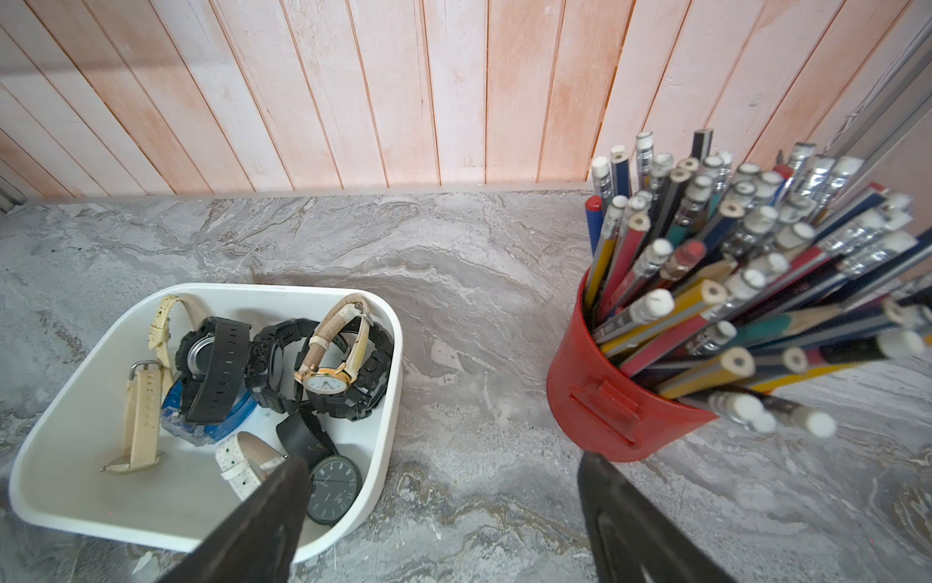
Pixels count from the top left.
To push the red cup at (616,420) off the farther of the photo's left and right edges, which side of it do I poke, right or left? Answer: right
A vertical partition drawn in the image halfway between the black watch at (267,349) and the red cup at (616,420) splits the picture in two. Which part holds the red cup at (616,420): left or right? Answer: right
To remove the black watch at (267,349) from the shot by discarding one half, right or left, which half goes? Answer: left
